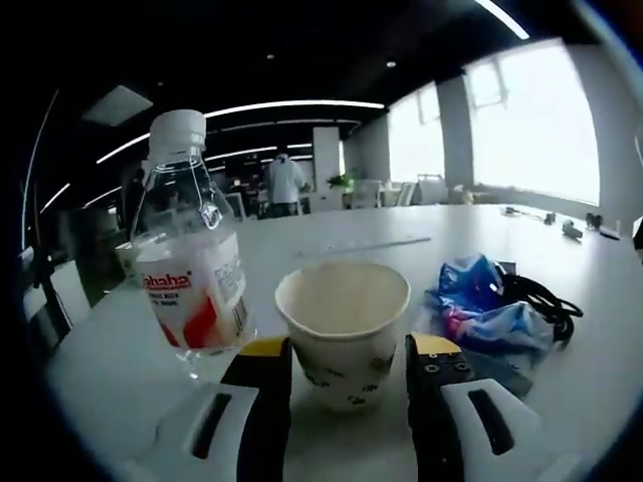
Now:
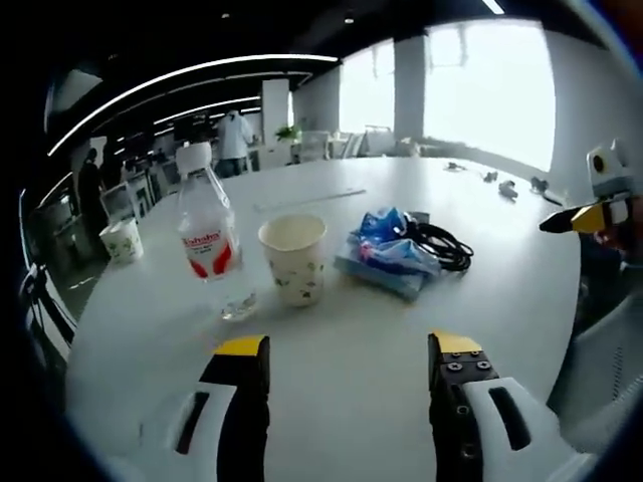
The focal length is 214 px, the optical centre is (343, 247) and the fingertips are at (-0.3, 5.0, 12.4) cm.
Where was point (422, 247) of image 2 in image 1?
[535, 314]
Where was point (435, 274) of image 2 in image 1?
[545, 349]
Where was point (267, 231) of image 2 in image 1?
[297, 290]
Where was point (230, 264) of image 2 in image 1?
[217, 336]
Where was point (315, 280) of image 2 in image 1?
[379, 382]
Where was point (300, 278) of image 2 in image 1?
[353, 382]
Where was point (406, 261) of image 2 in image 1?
[513, 336]
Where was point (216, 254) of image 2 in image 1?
[188, 313]
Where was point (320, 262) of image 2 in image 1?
[390, 352]
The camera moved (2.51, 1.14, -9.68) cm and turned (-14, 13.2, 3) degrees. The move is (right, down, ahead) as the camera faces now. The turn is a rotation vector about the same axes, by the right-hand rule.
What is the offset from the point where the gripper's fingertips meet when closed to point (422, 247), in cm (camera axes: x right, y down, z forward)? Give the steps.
In image 1: (535, 314)
Lens distortion: too large to triangulate
Depth ≈ 27.6 cm
Right of the camera ≈ 10.7 cm
Down from the camera ≈ 0.1 cm
From the fingertips = (right, down, depth) − fingertips = (10.7, 0.1, 27.6) − (-0.3, 5.0, 12.4) = (11.0, -4.9, 15.2) cm
Is that point where the fingertips would close? no
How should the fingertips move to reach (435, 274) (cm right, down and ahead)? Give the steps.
In image 1: (545, 349)
Lens distortion: too large to triangulate
Depth ≈ 24.8 cm
Right of the camera ≈ 11.5 cm
Down from the camera ≈ 3.4 cm
From the fingertips = (right, down, depth) − fingertips = (11.5, 3.4, 24.8) − (-0.3, 5.0, 12.4) = (11.8, -1.6, 12.4) cm
Is that point where the fingertips would close? no
